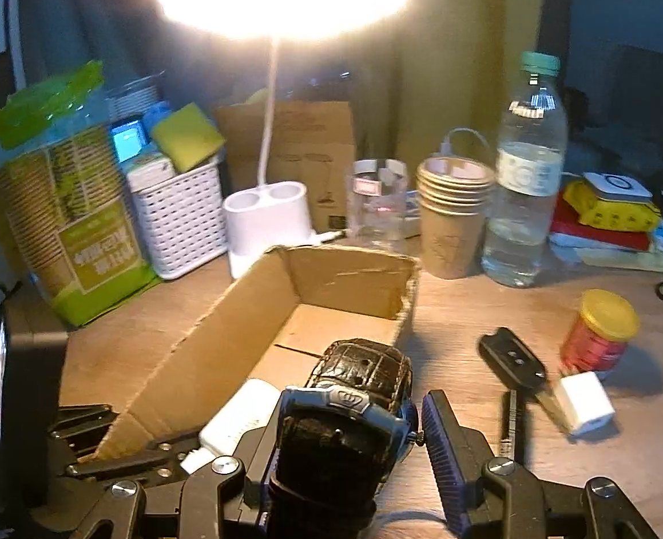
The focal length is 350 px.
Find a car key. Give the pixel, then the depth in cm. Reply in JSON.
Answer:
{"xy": [513, 359], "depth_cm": 24.1}

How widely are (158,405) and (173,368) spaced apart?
0.026 meters

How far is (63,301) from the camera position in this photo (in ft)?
0.980

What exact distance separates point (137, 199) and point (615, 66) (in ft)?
2.402

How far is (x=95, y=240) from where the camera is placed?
30.3 centimetres

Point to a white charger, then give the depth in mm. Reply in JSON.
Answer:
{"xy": [584, 404], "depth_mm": 191}

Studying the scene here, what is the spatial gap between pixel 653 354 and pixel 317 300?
1.127 ft

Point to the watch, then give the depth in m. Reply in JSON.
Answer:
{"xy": [344, 447], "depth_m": 0.084}

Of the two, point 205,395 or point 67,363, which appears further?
point 67,363

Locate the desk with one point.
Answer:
[653,482]

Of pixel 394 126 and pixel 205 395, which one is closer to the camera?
pixel 205 395

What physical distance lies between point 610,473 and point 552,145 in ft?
0.872

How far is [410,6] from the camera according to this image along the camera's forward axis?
0.341 metres

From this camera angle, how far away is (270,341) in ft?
0.963

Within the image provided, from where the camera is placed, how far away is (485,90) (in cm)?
38.3

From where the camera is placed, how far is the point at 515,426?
194 millimetres

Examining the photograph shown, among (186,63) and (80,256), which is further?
(186,63)

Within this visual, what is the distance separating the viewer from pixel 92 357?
0.291 metres

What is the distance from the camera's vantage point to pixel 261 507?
0.067m

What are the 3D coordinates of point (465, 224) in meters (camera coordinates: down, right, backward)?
(-0.043, 0.121, -0.305)

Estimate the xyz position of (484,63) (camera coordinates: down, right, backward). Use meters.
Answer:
(-0.268, 0.185, -0.362)
